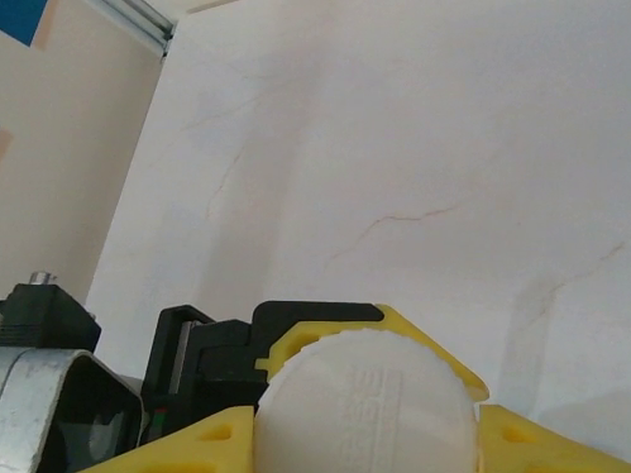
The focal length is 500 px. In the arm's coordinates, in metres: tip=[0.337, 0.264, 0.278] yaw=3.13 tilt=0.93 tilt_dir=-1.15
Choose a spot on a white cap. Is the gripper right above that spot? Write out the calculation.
White cap: pixel (366, 425)
Going straight down, the gripper lands at: (368, 438)
Error right in the image ≈ 0.005 m
Error up in the image ≈ 0.001 m
Image right, in the arm's axes = (cos(yaw), sin(yaw)) = (cos(3.13), sin(3.13)) = (-1.000, 0.012)
Image up, in the arm's axes = (-sin(yaw), cos(yaw)) = (-0.012, -1.000)
Move = error right × image right + error up × image up = 0.005 × (-1.000, 0.012) + 0.001 × (-0.012, -1.000) = (-0.005, -0.001) m
New position = tip + move = (0.337, 0.264) + (-0.005, -0.001) = (0.332, 0.263) m
Distance to move = √((-0.005)² + (-0.001)²) = 0.005 m
Lined up (within 0.02 m)? 0.005 < 0.02, so yes
